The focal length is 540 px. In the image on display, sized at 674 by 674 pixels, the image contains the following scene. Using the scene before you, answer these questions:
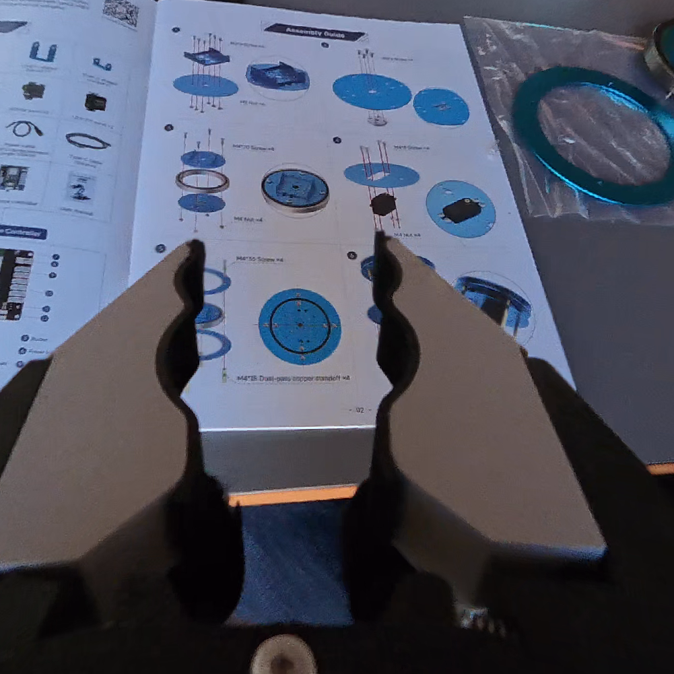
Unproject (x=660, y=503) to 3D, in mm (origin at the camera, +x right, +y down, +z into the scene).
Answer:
(41, 20, 75)

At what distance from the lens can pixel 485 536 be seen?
0.069 m

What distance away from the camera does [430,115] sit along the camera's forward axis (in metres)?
0.334

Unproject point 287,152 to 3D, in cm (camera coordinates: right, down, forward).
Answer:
(-2.9, -10.7, 29.9)

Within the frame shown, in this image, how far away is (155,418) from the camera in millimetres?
80

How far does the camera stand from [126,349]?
0.302 ft

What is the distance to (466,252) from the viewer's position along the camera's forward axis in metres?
0.294

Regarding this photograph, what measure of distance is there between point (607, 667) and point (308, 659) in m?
0.030

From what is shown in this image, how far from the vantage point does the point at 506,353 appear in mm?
97

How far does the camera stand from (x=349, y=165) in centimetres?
30.4

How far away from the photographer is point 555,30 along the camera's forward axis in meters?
0.388
